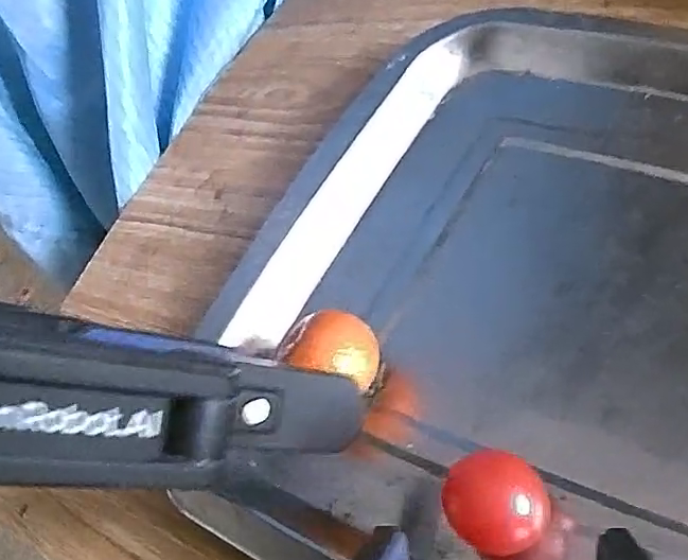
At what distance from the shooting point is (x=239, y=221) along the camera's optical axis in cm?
29.2

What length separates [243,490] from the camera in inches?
8.51

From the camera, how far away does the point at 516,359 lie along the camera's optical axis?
20.9 centimetres

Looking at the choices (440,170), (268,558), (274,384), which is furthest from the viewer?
(440,170)

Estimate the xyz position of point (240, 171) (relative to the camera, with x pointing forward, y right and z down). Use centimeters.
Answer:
(31.0, -4.2, -4.3)

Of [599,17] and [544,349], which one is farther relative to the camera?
[599,17]

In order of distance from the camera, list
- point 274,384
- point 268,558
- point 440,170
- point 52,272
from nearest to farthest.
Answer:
1. point 274,384
2. point 268,558
3. point 440,170
4. point 52,272

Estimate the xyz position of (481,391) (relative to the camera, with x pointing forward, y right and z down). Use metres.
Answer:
(0.209, 0.037, 0.030)

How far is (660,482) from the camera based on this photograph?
0.567 ft

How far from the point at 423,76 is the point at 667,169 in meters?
0.098

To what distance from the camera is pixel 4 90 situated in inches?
14.20

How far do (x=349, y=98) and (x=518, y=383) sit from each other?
150mm

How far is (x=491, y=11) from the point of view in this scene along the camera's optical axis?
0.918 feet

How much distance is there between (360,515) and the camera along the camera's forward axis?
203mm

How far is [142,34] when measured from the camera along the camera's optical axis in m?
0.316

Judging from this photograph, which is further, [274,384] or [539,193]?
[539,193]

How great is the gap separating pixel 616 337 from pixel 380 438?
2.74 inches

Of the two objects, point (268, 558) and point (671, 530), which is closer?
point (671, 530)

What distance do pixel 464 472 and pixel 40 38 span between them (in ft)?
0.875

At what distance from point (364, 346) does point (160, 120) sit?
0.184 m

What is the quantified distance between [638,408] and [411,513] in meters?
0.064

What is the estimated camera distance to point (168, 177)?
1.082 ft

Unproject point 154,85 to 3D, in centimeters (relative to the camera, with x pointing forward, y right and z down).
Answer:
(33.9, -8.6, -8.6)
